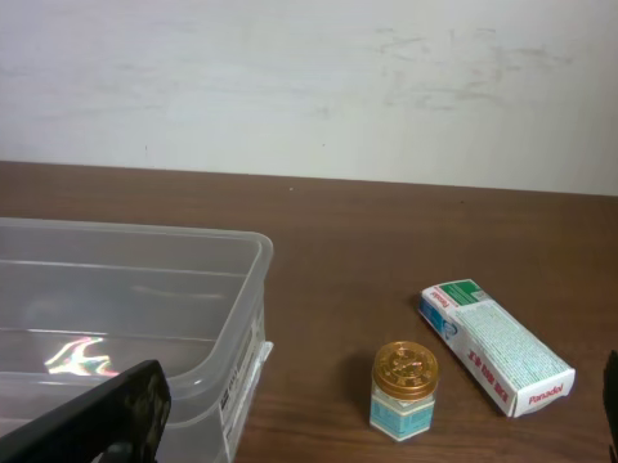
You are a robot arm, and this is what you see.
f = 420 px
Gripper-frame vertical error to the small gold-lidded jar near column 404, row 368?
Down by 108 mm.
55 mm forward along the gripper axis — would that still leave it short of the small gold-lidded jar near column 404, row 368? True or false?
True.
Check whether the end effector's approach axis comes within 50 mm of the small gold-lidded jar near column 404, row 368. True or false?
False.
